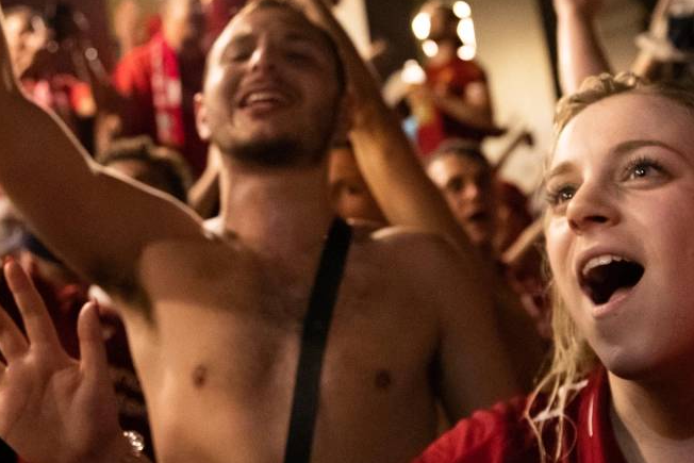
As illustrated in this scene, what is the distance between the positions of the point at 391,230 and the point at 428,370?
359 mm

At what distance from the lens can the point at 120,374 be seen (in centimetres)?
239

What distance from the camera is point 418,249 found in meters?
2.31

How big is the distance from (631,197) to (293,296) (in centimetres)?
90

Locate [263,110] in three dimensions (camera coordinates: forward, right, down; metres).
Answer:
(2.23, -0.18, -0.27)

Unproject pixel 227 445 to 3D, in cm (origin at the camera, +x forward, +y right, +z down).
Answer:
(197, -24, 42)

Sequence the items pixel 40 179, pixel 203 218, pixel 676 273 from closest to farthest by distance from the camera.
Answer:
pixel 676 273 → pixel 40 179 → pixel 203 218

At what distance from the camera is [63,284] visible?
8.84 feet

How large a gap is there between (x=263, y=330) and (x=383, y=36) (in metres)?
4.30

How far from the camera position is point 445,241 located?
239 cm

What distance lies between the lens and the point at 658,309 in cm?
141

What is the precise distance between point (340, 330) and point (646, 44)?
1724mm

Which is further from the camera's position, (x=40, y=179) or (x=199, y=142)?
(x=199, y=142)

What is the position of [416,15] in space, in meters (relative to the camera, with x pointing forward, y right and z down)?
(6.26, 0.43, -1.33)

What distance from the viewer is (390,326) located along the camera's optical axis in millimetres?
2148

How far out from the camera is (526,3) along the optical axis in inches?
332

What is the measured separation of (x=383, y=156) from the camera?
2.74 metres

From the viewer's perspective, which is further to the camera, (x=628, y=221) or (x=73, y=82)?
(x=73, y=82)

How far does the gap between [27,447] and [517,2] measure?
762cm

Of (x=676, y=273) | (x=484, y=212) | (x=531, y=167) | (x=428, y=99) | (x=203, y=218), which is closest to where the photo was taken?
(x=676, y=273)

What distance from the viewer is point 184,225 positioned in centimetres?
220

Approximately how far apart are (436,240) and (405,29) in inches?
164
